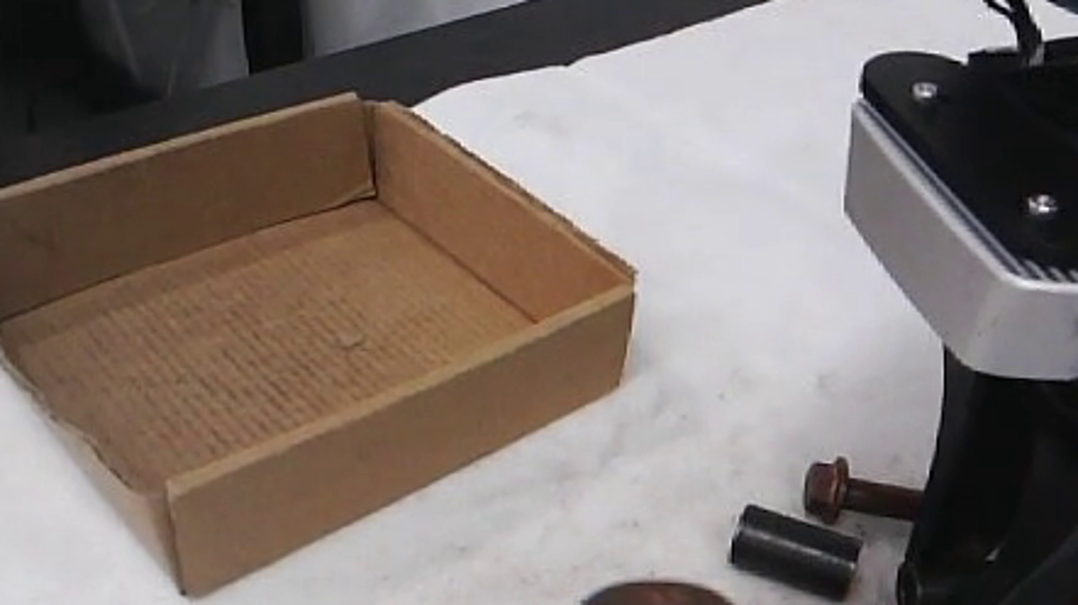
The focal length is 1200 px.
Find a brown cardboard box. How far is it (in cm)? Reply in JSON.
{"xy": [276, 318], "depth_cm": 40.6}
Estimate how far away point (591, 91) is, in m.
0.552
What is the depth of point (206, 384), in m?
0.377
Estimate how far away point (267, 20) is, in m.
1.443
